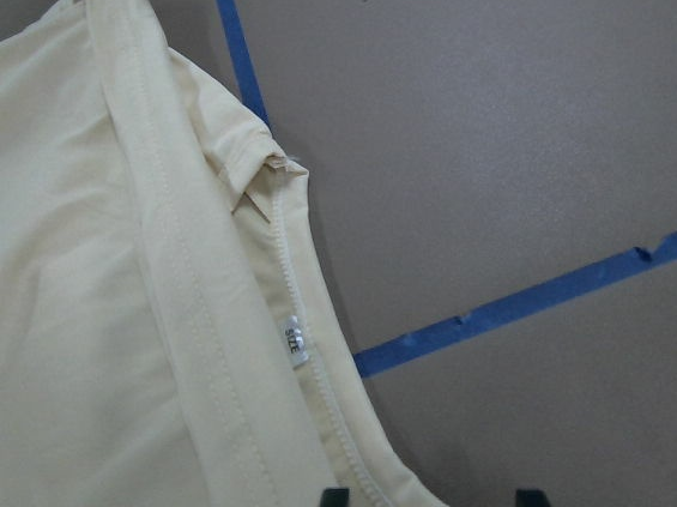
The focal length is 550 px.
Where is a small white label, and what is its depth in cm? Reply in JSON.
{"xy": [289, 326], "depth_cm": 22.5}
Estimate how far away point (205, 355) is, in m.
0.22
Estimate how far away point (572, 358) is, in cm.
19.8
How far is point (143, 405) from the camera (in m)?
0.22
